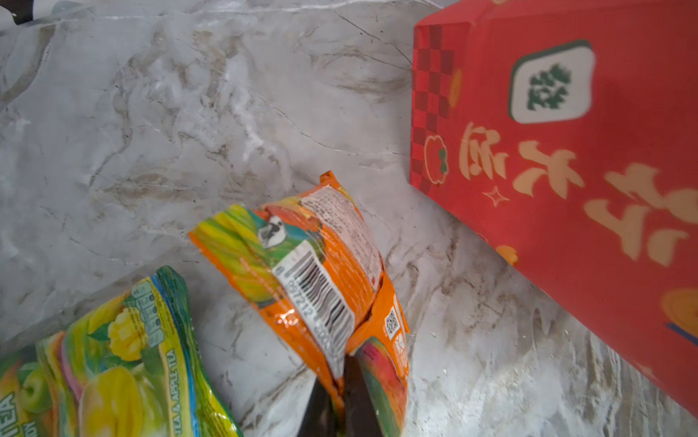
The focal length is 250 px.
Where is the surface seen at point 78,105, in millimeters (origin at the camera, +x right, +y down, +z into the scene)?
(-242, -94, 226)

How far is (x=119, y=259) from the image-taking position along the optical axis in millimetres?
198

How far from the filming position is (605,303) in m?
0.126

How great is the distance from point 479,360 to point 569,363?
3.18 inches

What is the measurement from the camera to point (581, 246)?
0.407 ft

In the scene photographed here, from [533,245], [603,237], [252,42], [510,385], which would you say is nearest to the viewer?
[603,237]

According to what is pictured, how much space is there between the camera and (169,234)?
20.7 cm

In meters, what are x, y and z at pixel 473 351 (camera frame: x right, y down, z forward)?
(0.104, 0.104, 0.210)

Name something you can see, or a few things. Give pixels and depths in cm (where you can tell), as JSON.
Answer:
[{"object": "bag", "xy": [575, 167], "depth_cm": 11.0}, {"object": "orange packet", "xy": [320, 265]}]

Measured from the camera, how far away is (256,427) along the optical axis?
7.09 inches

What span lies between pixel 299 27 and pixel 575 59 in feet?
0.846

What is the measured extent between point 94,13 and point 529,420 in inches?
20.60

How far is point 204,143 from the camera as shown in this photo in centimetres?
22.9

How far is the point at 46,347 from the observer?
0.154 m

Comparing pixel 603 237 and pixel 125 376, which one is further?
pixel 125 376

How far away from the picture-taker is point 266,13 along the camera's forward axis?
0.272 metres

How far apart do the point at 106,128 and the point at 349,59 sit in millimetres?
233

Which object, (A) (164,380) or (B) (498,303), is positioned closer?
(A) (164,380)
